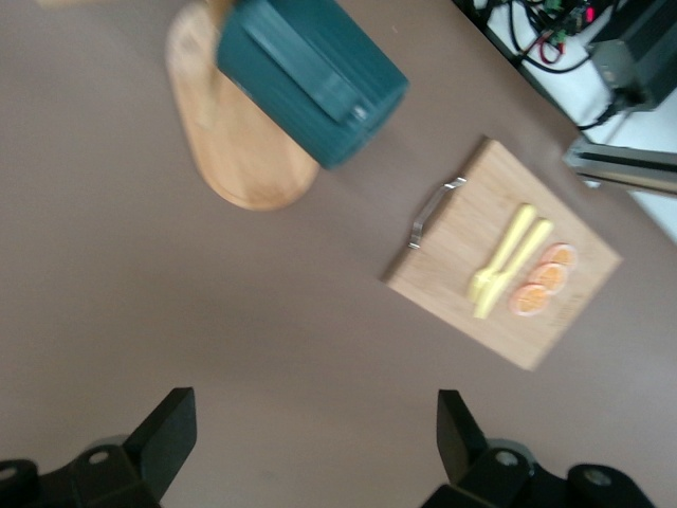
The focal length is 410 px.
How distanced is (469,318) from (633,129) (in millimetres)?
374

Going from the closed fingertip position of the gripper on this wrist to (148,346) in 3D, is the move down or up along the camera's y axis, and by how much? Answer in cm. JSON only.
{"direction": "down", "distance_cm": 5.0}

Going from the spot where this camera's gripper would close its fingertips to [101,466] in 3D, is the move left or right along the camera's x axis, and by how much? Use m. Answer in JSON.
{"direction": "left", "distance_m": 0.050}

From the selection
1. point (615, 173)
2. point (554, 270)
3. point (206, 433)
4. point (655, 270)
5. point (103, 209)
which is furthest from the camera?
point (655, 270)

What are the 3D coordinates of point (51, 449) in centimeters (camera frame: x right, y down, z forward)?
(-37.9, 24.8, 53.0)

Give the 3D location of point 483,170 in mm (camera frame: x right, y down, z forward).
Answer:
(189, -117, 544)

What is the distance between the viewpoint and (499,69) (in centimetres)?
52.0

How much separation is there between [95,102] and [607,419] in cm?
102.2

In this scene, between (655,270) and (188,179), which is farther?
(655,270)

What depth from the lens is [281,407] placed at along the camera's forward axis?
60.5cm

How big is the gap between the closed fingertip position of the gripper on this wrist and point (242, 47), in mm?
201

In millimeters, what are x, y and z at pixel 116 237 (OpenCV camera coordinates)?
(-257, -24, 465)

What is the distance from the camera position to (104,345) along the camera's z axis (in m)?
0.503

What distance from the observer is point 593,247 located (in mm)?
645

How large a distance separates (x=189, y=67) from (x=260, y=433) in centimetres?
49.8

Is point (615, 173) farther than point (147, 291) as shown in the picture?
Yes

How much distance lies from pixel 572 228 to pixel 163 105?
0.583 m

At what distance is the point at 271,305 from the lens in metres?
0.545

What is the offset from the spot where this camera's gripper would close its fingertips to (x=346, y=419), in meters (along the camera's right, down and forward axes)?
(0.017, 0.192, 0.481)

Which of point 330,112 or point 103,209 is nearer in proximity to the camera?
point 330,112

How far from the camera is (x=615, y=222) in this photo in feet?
2.158

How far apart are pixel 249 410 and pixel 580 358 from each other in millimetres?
592

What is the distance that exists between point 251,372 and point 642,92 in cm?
64.5

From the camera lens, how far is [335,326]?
583 millimetres

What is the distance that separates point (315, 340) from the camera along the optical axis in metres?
0.582

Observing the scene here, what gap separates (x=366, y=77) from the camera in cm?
23.8

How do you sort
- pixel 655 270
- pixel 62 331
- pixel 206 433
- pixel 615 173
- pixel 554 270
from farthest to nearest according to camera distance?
pixel 655 270 > pixel 554 270 > pixel 206 433 > pixel 615 173 > pixel 62 331
